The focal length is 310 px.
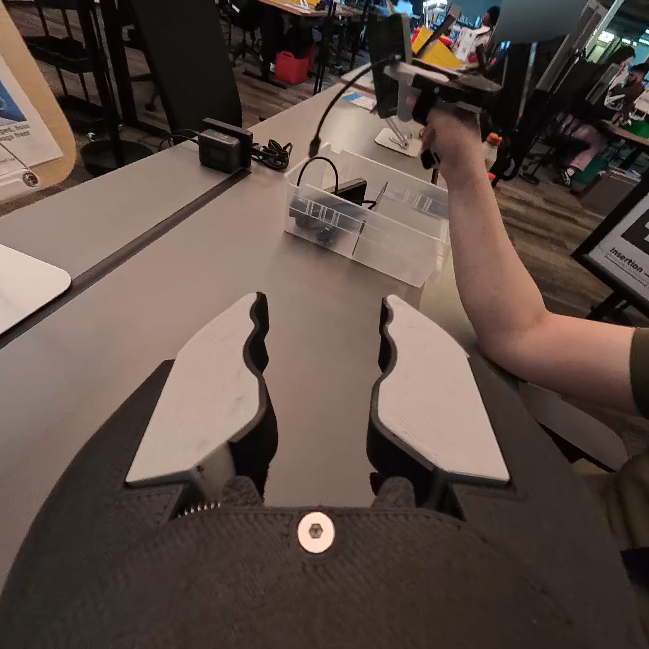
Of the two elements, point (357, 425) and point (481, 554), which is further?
point (357, 425)

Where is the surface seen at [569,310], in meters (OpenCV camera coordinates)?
(1.541, -0.093, 1.941)

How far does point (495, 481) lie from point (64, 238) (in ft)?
1.805

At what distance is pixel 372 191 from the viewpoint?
2.134 feet

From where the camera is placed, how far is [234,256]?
0.480 metres

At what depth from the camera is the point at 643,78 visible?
363.0 cm

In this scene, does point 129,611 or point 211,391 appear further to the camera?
point 211,391

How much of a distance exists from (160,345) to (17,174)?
0.629ft

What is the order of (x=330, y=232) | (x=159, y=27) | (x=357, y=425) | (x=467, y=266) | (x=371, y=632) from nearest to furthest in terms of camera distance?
(x=371, y=632)
(x=357, y=425)
(x=467, y=266)
(x=330, y=232)
(x=159, y=27)

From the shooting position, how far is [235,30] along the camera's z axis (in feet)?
13.902

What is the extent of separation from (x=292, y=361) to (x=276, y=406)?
62 millimetres

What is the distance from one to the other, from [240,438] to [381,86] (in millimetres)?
516

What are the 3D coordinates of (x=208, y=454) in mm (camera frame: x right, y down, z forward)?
(-25, 27, 66)

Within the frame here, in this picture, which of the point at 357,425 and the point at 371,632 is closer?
the point at 371,632

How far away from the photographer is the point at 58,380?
30.1 centimetres

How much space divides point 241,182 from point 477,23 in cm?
535.1

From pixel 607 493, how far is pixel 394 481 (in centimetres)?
49.6

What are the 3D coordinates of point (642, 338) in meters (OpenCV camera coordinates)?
(0.370, 0.015, 0.359)

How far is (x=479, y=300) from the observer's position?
437 millimetres

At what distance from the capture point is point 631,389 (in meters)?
0.354

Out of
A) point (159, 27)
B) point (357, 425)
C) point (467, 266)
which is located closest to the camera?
point (357, 425)

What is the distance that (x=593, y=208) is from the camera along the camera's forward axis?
3427 mm

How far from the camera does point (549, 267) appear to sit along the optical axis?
2.266 meters
